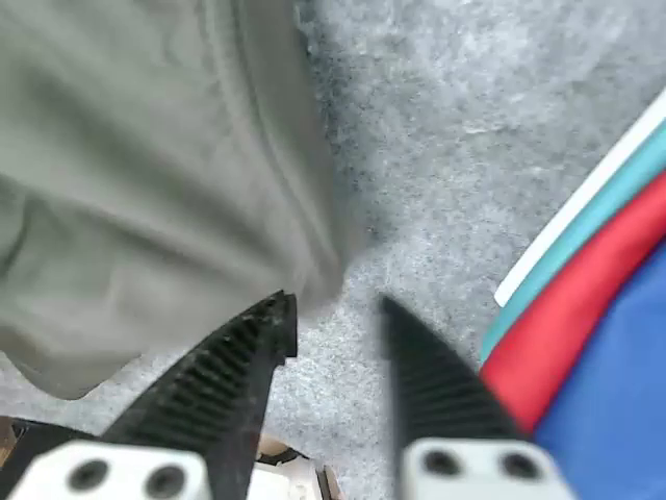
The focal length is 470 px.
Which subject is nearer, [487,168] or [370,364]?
[487,168]

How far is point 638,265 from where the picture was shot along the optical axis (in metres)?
0.14

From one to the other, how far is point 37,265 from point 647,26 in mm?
241

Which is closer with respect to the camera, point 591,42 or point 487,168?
point 591,42

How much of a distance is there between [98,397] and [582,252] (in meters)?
0.25

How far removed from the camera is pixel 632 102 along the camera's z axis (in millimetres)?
154

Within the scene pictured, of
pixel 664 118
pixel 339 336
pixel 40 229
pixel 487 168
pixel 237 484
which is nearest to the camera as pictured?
pixel 237 484

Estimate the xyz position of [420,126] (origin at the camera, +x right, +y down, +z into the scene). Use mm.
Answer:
(33, -41, 165)

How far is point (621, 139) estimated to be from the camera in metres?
0.16

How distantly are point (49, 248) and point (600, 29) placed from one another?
215 mm

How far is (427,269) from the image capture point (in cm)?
19.7

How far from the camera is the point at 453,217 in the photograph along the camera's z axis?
0.18 meters

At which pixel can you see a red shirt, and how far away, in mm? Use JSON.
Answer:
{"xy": [582, 298], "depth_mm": 153}

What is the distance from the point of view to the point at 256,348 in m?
0.11

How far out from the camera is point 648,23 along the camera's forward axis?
0.14 meters

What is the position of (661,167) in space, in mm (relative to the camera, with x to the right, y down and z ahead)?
(98, -22, 139)

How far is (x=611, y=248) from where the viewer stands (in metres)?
0.15

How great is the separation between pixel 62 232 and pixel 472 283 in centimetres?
16.8
